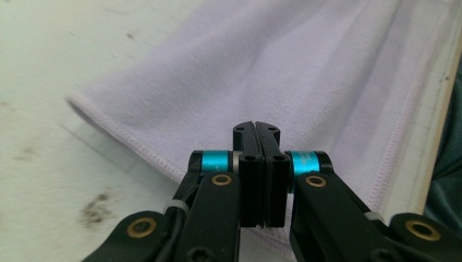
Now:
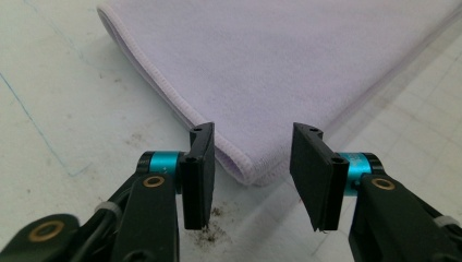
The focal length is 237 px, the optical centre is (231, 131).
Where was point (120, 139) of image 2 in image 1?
[11, 156]
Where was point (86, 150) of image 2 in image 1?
out of view
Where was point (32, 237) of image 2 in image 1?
on the gripper
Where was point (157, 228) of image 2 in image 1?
on the gripper
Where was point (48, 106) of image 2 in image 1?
out of view
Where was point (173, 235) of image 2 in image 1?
on the gripper
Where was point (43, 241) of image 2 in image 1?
on the gripper
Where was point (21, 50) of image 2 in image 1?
out of view
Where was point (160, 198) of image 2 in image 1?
on the gripper
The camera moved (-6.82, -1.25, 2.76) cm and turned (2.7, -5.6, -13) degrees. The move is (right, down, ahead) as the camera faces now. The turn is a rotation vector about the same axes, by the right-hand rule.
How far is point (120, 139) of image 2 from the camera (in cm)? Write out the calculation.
Same point in image 1: (11, 156)
Lens distortion: small
With the camera's turn undone = (11, 156) rotated by (-2.7, 5.6, 13) degrees = (49, 121)
Disparity in x = 49 - 120 = -71 px
Pixels from centre = 49 - 231 = -182 px
Depth = (focal length · move right - pixels from centre · move ahead) / disparity = (237 · (-6.82) - (-182) · 2.76) / (-71) = (-1616.34 - (-502.32)) / (-71) = -1114.02 / (-71) = 15.7 cm
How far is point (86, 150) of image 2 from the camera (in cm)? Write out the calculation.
Same point in image 1: out of view, so can't triangulate
Depth ≈ 14.9 cm
